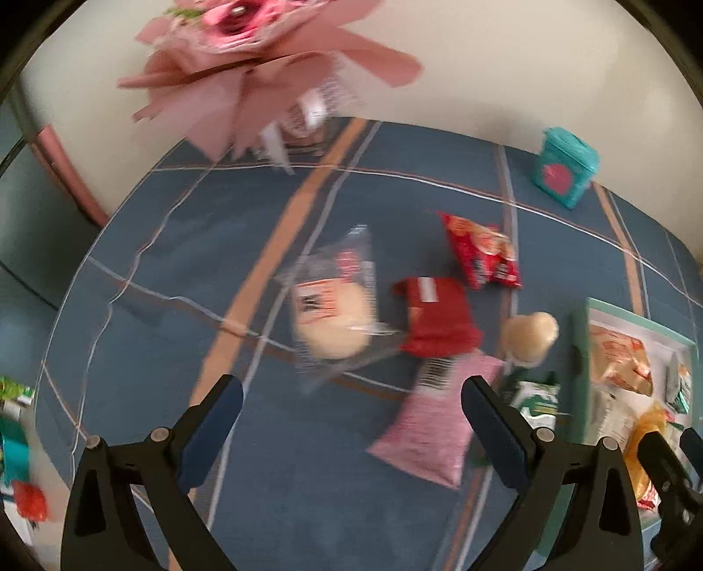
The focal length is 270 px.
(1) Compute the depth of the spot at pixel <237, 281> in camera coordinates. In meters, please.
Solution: 0.241 m, roughly.
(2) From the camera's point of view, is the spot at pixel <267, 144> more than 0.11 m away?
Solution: Yes.
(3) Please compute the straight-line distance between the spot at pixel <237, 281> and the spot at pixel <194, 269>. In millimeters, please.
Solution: That's roughly 62 mm.
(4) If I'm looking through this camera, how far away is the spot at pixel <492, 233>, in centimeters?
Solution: 18.4 cm, roughly.
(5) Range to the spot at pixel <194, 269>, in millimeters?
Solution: Around 254 mm.
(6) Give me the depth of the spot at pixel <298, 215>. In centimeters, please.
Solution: The depth is 27.2 cm.
